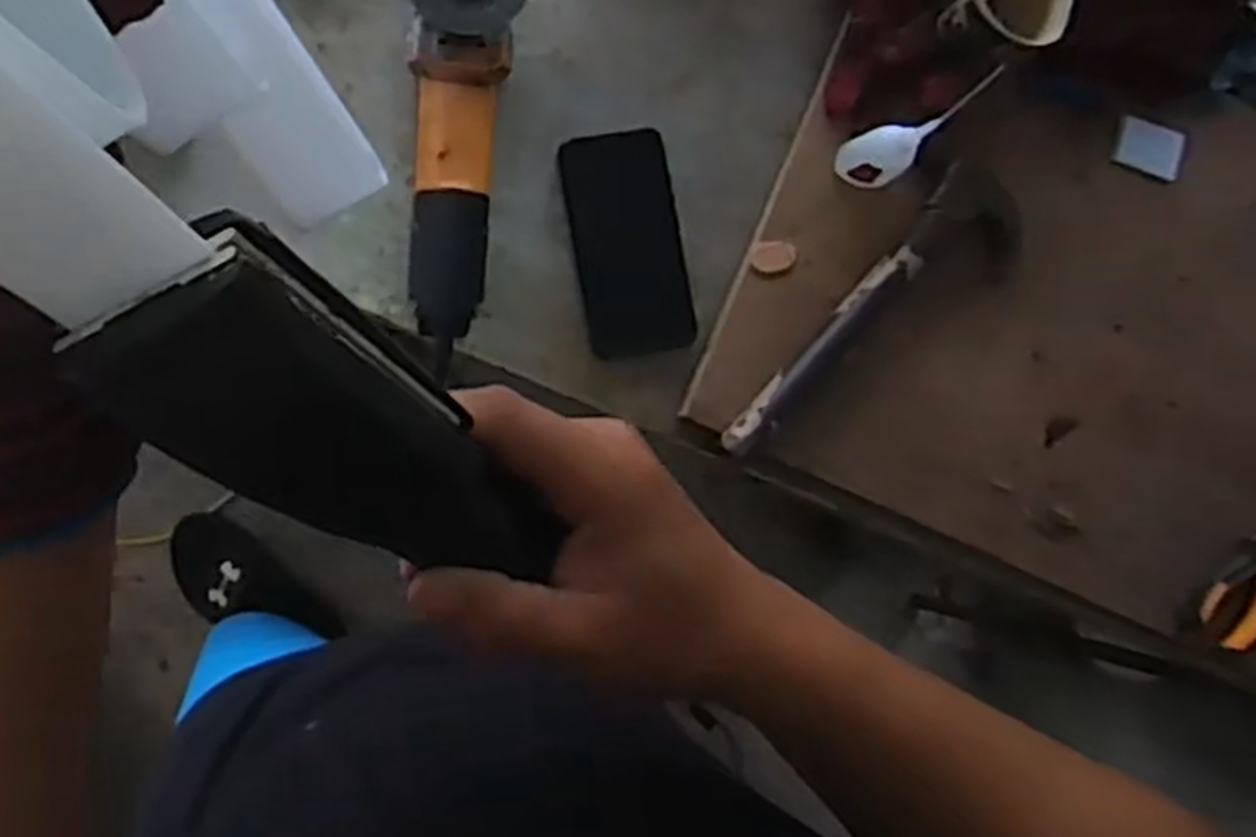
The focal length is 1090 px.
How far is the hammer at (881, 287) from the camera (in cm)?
80.1
